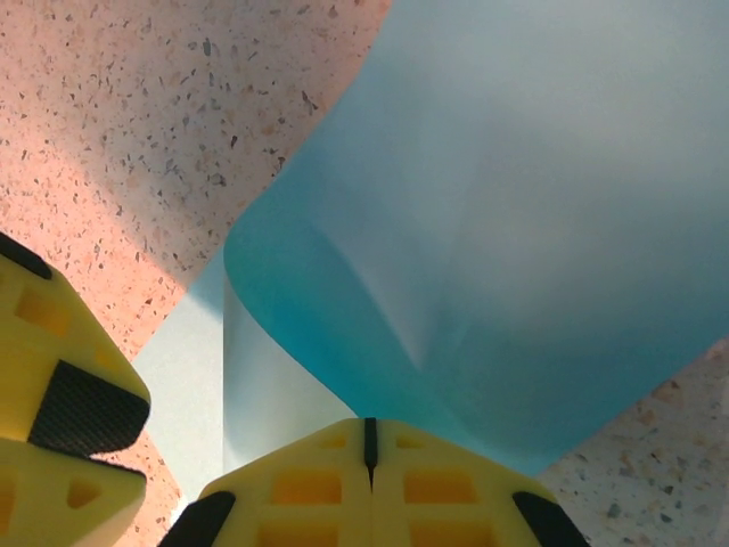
Query: Is point column 551, row 390 further away from the camera than point column 237, row 365? Reply YES or NO.
Result: NO
Query: am i right that point column 549, row 203 is further from camera than point column 248, row 476
Reply YES or NO.
Result: YES
Query: In terms of depth, which comes first from the camera: point column 9, row 195 or point column 378, row 114?
Result: point column 378, row 114
